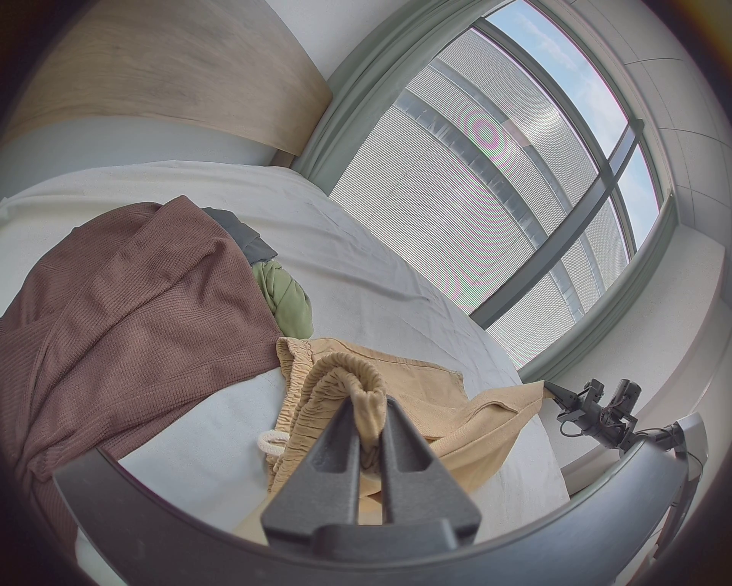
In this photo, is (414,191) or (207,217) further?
(414,191)

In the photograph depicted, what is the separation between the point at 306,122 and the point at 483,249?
1.251 m

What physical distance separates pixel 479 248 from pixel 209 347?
138.1 centimetres

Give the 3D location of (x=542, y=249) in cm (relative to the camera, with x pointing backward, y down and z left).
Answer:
(-109.7, -31.9, -124.4)

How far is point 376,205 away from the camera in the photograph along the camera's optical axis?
1092mm

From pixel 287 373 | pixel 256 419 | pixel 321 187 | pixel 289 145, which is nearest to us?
pixel 256 419

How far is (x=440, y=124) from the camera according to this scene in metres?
0.867

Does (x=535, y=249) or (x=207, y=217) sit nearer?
(x=207, y=217)

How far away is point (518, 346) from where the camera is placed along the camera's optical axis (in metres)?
1.362

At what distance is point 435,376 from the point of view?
1.309 feet

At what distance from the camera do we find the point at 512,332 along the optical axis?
1.319m

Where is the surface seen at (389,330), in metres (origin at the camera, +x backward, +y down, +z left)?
(-0.432, 0.079, -0.051)

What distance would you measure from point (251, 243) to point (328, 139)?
3.080 feet

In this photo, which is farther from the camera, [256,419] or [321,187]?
[321,187]

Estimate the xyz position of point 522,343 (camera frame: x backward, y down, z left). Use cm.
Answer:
(-134.7, 40.4, -128.2)

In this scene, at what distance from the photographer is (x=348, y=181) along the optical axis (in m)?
1.041

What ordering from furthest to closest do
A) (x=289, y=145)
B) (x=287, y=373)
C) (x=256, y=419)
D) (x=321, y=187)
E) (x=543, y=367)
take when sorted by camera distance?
(x=543, y=367) → (x=321, y=187) → (x=289, y=145) → (x=287, y=373) → (x=256, y=419)

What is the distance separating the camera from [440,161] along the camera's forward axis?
3.132 feet

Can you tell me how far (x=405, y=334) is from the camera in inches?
18.18

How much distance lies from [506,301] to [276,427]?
150.3 centimetres

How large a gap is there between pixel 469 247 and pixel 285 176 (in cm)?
111.2

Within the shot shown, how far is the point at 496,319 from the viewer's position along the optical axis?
1268 millimetres

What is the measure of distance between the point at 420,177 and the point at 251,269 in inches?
43.63
